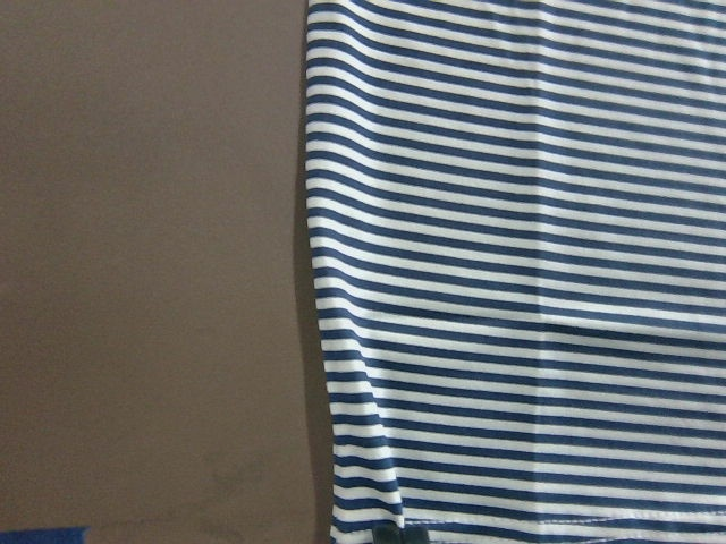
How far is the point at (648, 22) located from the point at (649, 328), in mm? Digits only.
117
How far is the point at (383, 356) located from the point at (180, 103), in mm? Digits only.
110
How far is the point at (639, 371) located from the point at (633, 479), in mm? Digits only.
38
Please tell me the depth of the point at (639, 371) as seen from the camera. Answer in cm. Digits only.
19.0
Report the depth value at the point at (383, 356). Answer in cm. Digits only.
17.9
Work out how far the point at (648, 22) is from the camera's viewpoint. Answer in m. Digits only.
0.202
